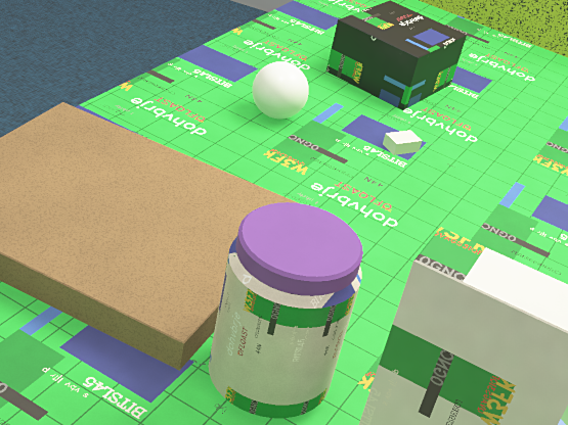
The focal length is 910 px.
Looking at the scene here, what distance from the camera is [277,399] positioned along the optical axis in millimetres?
575

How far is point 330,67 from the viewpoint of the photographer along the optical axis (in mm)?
1022

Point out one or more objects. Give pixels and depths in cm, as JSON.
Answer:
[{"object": "ball", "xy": [280, 90], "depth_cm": 88.0}, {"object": "box", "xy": [104, 227], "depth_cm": 68.1}, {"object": "jar", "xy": [285, 309], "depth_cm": 53.1}]

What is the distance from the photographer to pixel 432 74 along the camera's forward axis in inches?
39.28

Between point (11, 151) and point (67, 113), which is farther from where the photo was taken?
point (67, 113)

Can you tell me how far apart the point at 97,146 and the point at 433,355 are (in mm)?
397

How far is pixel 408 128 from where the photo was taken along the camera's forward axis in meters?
0.953

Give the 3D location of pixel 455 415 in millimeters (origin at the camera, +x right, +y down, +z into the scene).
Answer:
(93, 110, 489)

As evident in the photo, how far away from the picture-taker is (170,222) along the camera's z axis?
701 millimetres

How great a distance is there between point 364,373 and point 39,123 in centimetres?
35.8

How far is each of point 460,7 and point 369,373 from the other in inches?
29.12

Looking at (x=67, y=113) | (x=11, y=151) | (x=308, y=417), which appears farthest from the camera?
(x=67, y=113)

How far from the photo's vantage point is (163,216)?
2.314 ft

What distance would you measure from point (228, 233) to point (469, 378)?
277 millimetres

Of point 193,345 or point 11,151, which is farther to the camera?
point 11,151

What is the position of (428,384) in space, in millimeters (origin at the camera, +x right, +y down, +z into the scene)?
(78, 93, 489)

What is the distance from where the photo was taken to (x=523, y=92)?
3.542 ft

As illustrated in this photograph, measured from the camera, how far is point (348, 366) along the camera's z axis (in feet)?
2.114
